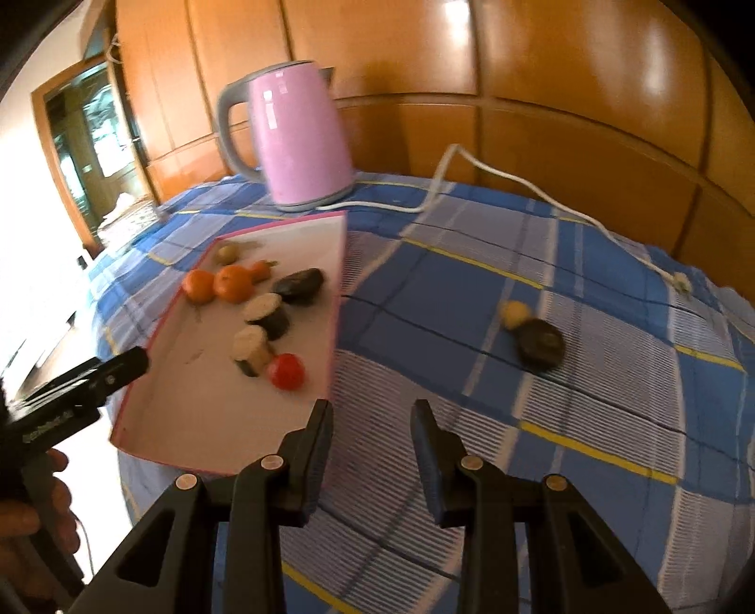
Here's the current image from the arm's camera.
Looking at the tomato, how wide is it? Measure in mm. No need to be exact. 26
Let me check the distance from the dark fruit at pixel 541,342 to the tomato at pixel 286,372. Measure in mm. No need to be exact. 182
